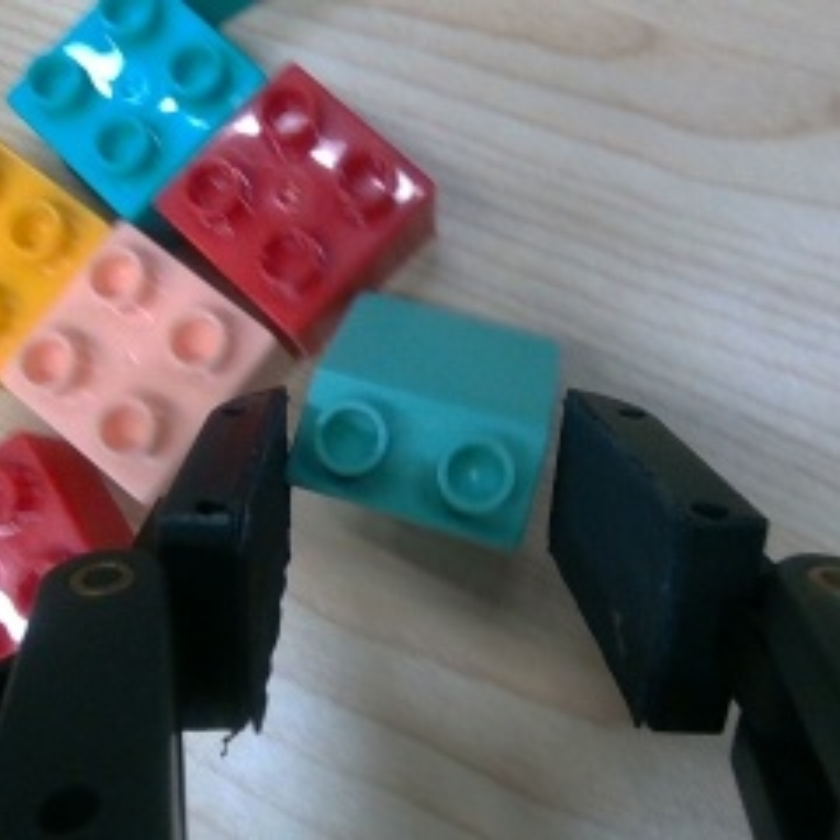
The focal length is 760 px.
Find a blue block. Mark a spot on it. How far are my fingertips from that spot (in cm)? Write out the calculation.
Where the fingertips would meet: pixel (409, 463), depth ≈ 11.2 cm
Blue block: pixel (425, 425), depth ≈ 8.6 cm
Forward = object depth - fingertip depth = 8.6 - 11.2 = -2.6 cm
Right of the fingertips ≈ 0.0 cm
Down from the fingertips ≈ -0.6 cm
Total distance = √(forward² + right² + down²) = √((-2.6)² + 0.0² + (-0.6)²) = 2.7 cm
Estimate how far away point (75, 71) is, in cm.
11.9
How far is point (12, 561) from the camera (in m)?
0.11
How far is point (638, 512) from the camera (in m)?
0.08
